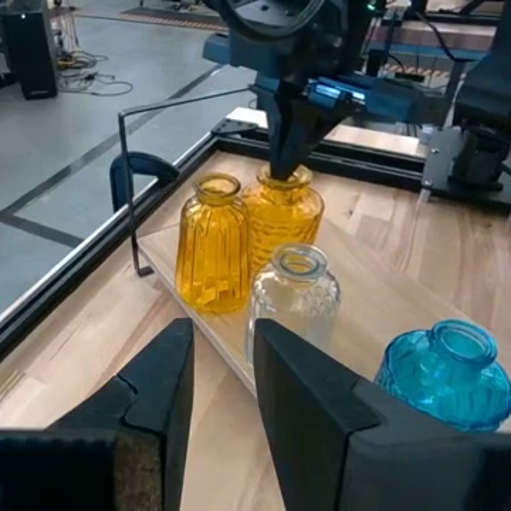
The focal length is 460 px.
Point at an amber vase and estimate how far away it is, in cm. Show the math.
Position in the image: (210, 264)
Edge pixels: (212, 173), (212, 312)
Size in pixels = 312 - 173 = 139 px
Physical size ≈ 11.6 cm
Depth = focal length * physical size / size in pixels = 460 * 11.6 / 139 = 38.4 cm
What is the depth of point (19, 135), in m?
2.86
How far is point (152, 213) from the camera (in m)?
0.59
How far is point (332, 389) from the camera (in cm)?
7.0
